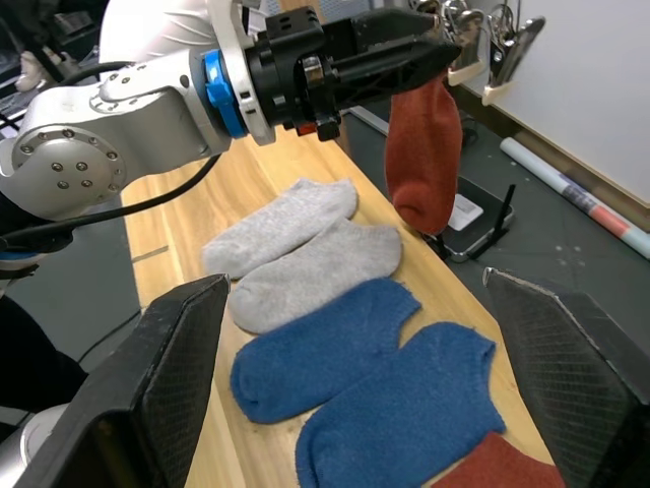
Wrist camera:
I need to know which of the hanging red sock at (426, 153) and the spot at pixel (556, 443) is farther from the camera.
The hanging red sock at (426, 153)
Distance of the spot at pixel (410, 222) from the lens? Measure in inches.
Approx. 16 inches
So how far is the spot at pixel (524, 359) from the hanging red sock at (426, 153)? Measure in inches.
Approx. 11 inches
